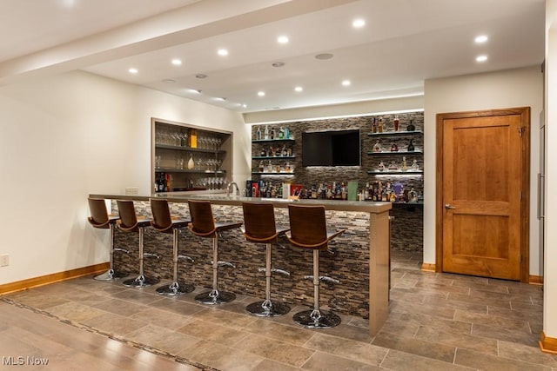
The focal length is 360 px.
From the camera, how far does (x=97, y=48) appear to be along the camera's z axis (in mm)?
3348

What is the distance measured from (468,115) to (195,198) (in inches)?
151

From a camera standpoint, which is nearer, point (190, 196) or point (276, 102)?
point (190, 196)

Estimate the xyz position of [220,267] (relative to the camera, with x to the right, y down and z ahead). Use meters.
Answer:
(-0.68, 0.96, 4.29)

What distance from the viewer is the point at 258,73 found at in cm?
511

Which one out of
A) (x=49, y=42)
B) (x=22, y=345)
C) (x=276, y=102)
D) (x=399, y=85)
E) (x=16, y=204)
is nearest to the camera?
(x=22, y=345)

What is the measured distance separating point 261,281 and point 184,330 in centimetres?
106

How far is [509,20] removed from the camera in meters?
3.36

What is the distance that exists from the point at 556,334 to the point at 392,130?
178 inches

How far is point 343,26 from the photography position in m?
3.46

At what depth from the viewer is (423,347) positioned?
2898mm

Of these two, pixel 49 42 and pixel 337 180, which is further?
pixel 337 180

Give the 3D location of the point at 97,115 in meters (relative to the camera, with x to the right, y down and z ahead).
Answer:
(-2.56, -0.98, 5.14)

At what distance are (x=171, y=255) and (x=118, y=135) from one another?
205 cm

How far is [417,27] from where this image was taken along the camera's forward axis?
3.46 metres

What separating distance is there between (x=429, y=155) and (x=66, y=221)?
16.7ft

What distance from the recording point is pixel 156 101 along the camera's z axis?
603cm

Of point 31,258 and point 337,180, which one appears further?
point 337,180

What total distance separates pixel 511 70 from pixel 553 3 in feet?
7.91

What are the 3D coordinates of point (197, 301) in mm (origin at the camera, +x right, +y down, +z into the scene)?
(-872, 1254, 3945)

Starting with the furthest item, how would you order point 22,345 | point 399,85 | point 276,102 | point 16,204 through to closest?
point 276,102 > point 399,85 > point 16,204 > point 22,345

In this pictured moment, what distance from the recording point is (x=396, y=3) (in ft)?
9.84

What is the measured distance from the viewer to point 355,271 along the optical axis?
3484 millimetres
